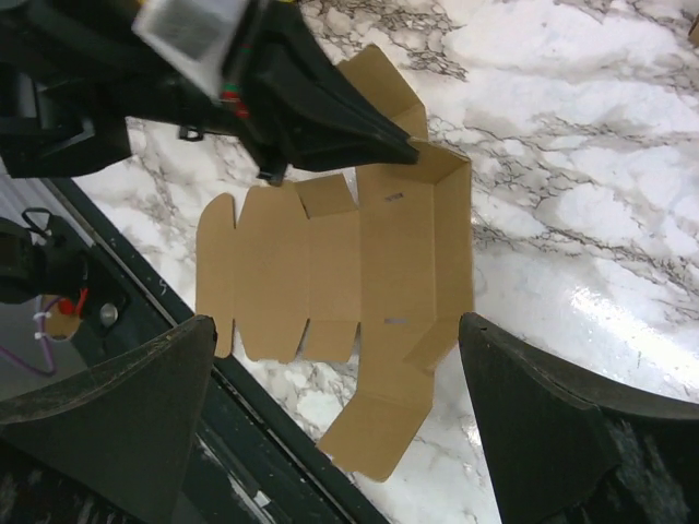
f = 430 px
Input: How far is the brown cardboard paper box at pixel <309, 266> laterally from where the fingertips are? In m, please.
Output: left by 0.037 m
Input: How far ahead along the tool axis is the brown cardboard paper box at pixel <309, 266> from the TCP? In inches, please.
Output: 8.1 in
